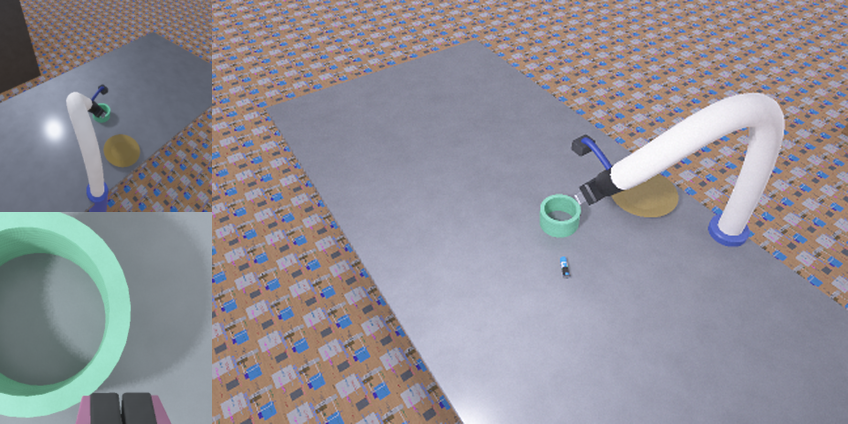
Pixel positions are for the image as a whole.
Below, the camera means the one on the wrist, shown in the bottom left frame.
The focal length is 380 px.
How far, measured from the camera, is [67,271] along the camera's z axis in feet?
0.723

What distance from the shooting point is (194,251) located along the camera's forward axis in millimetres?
224

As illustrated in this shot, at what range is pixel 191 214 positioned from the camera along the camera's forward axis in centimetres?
22.5

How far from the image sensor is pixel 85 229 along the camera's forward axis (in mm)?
173

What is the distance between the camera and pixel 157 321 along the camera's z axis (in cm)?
22.0

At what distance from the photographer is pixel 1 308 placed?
217 millimetres

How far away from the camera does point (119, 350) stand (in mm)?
170
